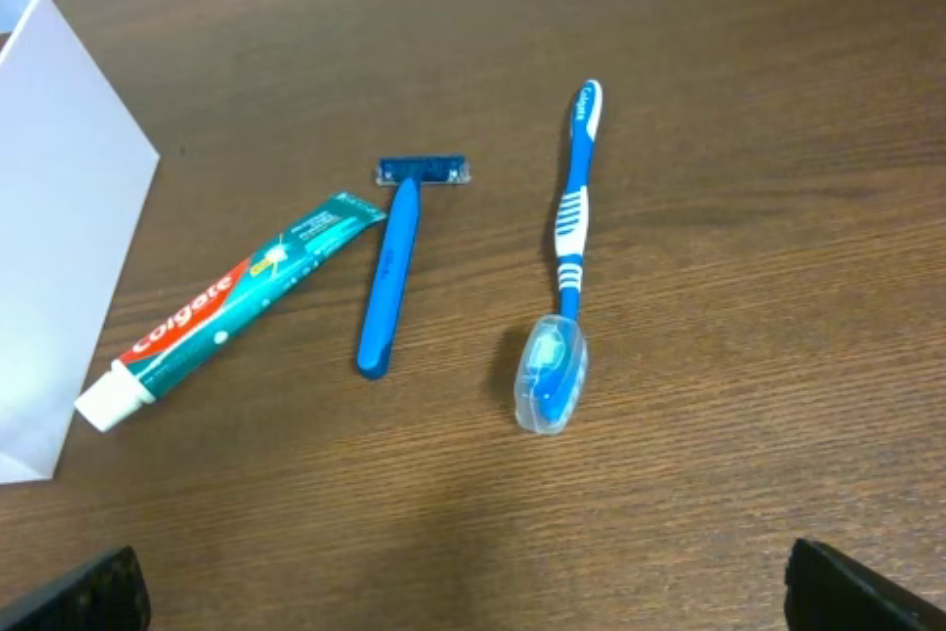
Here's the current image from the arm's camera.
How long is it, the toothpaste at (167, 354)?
14.2 centimetres
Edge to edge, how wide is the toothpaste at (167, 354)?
2.2 centimetres
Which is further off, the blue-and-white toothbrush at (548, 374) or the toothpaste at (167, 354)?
the toothpaste
